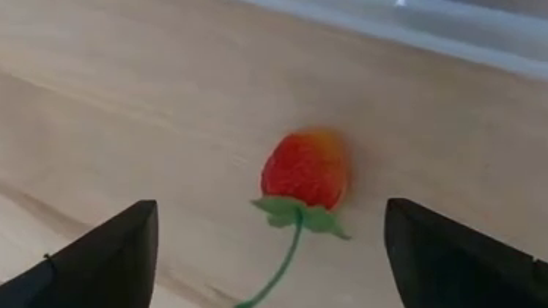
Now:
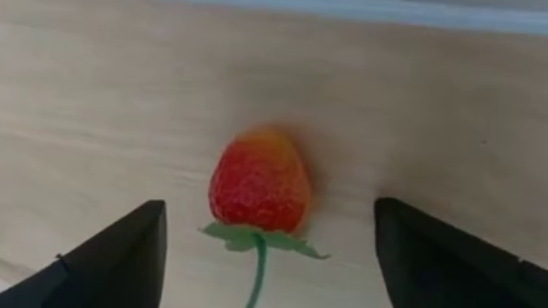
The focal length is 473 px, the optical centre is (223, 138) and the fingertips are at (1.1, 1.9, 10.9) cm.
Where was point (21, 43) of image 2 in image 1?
[117, 30]
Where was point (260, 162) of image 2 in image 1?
[311, 152]
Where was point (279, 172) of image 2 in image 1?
[326, 162]
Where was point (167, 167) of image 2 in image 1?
[224, 150]
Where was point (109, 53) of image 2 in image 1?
[193, 50]
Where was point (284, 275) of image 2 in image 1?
[310, 252]
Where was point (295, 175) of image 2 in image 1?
[338, 166]
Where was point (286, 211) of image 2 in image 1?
[326, 195]
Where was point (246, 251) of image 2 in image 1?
[283, 227]
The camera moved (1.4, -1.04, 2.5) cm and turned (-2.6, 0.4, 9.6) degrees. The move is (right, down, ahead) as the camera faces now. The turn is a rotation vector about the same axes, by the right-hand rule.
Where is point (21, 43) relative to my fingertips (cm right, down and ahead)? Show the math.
Match in image 1: (117, 30)
Lens distortion: small
Without the rotation = (117, 30) rotated by (2.6, -0.4, -9.6) degrees = (94, 27)
Shift in x = 94 − 21 = 73 px
Pixels from centre = 94 − 223 = -129 px
Depth = (focal length × move right − pixels from centre × move ahead) / shift = (473 × 1.4 − (-129) × 2.5) / 73 = (662.2 − (-322.5)) / 73 = 984.7 / 73 = 13.5 cm
Right of the camera = (x − centre x) × depth / focal length = (21 − 223) × 13.5 / 473 = -5.8 cm
Down from the camera = (y − centre y) × depth / focal length = (43 − 138) × 13.5 / 473 = -2.7 cm
From the fingertips = (right, down, depth) − fingertips = (-5.8, -2.7, 13.5) − (1.1, 1.9, 10.9) = (-6.9, -4.6, 2.6) cm
Between the fingers? no
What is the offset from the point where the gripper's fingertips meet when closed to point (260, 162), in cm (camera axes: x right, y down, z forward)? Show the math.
Match in image 1: (311, 152)
Lens distortion: small
Without the rotation = (311, 152) rotated by (2.6, -0.4, -9.6) degrees = (307, 116)
Shift in x = 307 − 260 = 47 px
Pixels from centre = 307 − 223 = 84 px
Depth = (focal length × move right − pixels from centre × move ahead) / shift = (473 × 1.4 − 84 × 2.5) / 47 = (662.2 − 210) / 47 = 452.2 / 47 = 9.6 cm
Right of the camera = (x − centre x) × depth / focal length = (260 − 223) × 9.6 / 473 = 0.8 cm
Down from the camera = (y − centre y) × depth / focal length = (162 − 138) × 9.6 / 473 = 0.5 cm
From the fingertips = (right, down, depth) − fingertips = (0.8, 0.5, 9.6) − (1.1, 1.9, 10.9) = (-0.3, -1.4, -1.3) cm
Between the fingers? maybe
